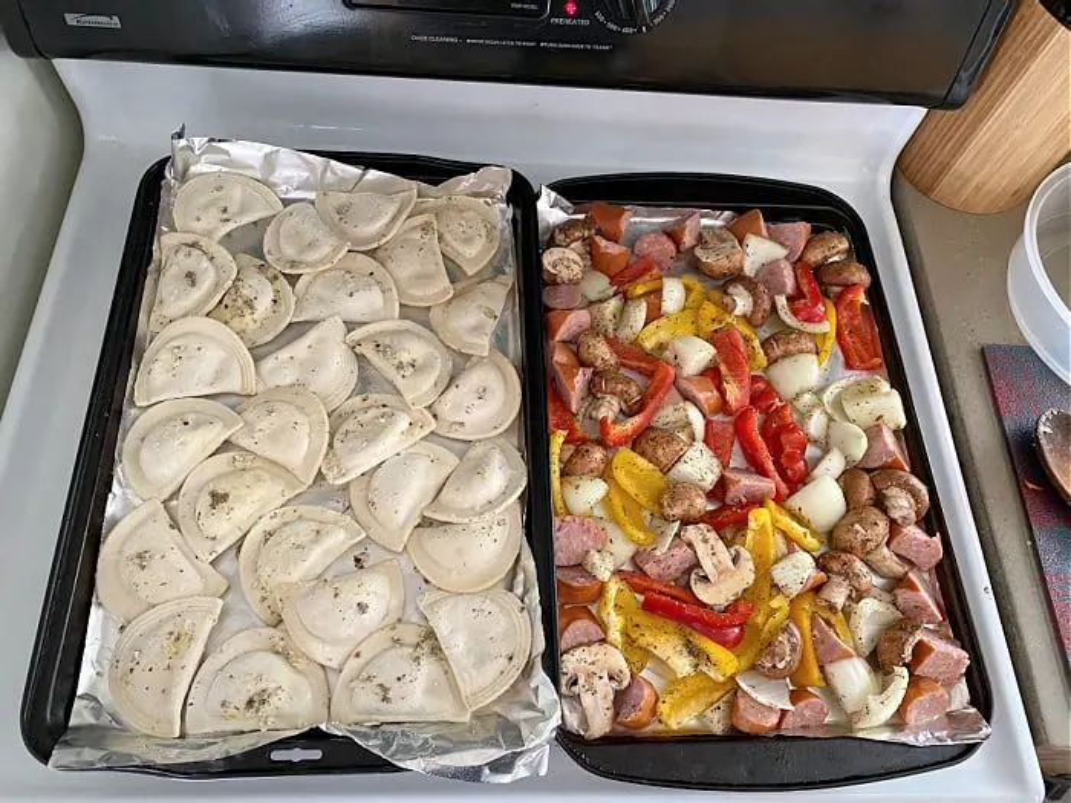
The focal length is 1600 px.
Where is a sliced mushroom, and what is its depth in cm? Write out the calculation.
Pixel: (594, 682)
Edges: (591, 644), (598, 736)
Size in pixels = √((598 - 591)² + (736 - 644)²) = 92 px
Physical size ≈ 6.4 cm
Distance from the camera = focal length × physical size / size in pixels = 1600 × 6.4 / 92 = 111.3 cm
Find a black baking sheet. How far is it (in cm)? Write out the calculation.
Pixel: (98, 484)
Edges: (25, 741), (516, 176)
Size in pixels = √((516 - 25)² + (741 - 176)²) = 749 px
Physical size ≈ 52.1 cm
Distance from the camera = focal length × physical size / size in pixels = 1600 × 52.1 / 749 = 111.3 cm
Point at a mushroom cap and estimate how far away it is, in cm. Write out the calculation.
Pixel: (594, 667)
Edges: (562, 670), (628, 664)
Size in pixels = √((628 - 562)² + (670 - 664)²) = 66 px
Physical size ≈ 4.6 cm
Distance from the camera = focal length × physical size / size in pixels = 1600 × 4.6 / 66 = 111.5 cm
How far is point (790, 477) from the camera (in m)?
1.231
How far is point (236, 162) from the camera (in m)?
1.284
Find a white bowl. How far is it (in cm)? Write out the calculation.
Pixel: (1038, 269)
Edges: (1045, 363), (1056, 169)
Size in pixels = √((1056 - 1045)² + (363 - 169)²) = 194 px
Physical size ≈ 16.0 cm
Distance from the camera = focal length × physical size / size in pixels = 1600 × 16.0 / 194 = 132.0 cm
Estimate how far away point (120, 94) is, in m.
1.281
